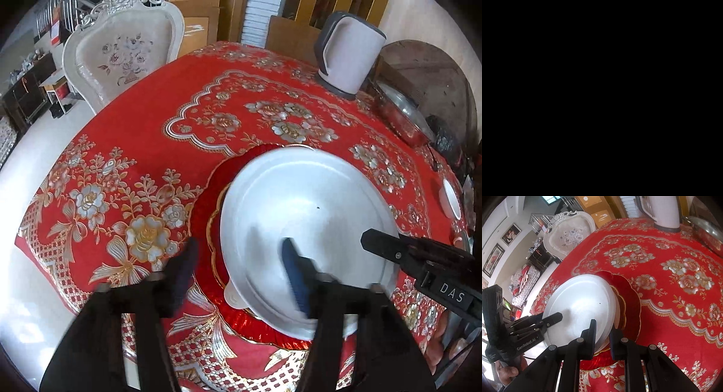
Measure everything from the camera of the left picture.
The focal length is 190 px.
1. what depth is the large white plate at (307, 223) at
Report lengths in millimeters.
168 millimeters
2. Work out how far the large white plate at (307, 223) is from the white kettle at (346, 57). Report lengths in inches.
17.6 inches
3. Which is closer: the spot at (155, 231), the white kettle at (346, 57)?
The spot at (155, 231)
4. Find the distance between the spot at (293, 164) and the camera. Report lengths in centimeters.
14.9 centimeters
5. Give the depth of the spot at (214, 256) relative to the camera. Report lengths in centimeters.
13.4 centimeters
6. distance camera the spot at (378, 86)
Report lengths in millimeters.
345 millimeters
